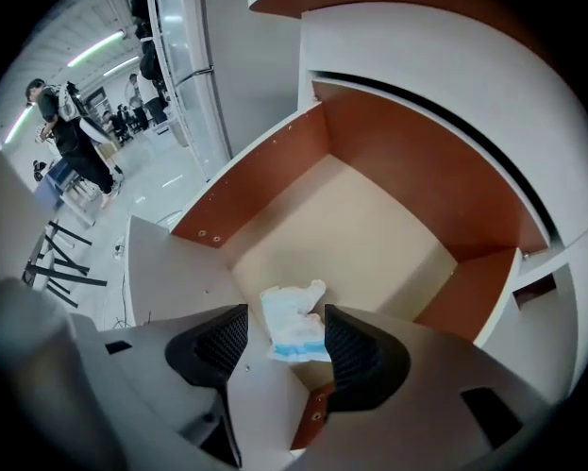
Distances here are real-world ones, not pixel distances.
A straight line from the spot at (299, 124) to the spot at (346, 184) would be 4.7 inches long.
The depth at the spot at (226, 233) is 9.2 inches.
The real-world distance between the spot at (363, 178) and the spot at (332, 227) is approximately 4.1 inches.
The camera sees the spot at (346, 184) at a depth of 8.8 inches.
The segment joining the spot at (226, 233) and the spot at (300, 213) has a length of 5.2 inches.
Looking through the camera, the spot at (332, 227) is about 8.4 inches away.
